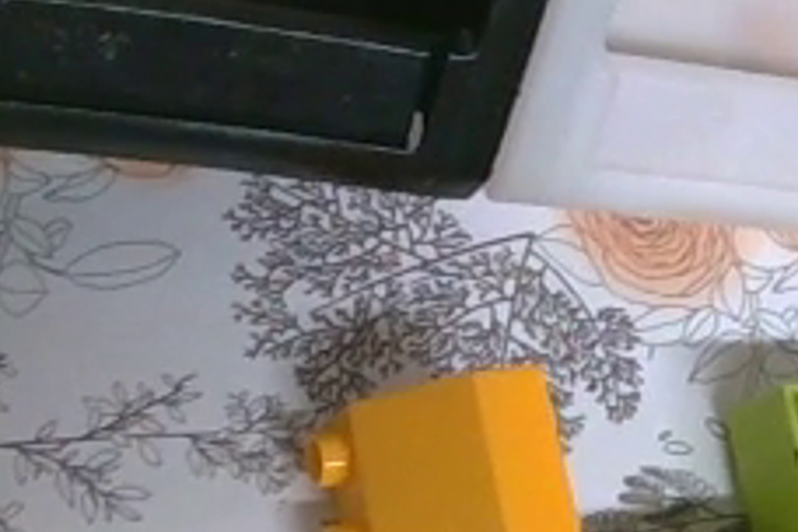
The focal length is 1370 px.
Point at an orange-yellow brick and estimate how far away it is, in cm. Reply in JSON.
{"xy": [442, 481], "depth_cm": 21.9}
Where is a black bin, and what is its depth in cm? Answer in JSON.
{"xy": [162, 57], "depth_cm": 21.5}
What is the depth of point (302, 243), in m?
0.26
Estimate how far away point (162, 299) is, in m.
0.24
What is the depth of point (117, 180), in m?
0.25
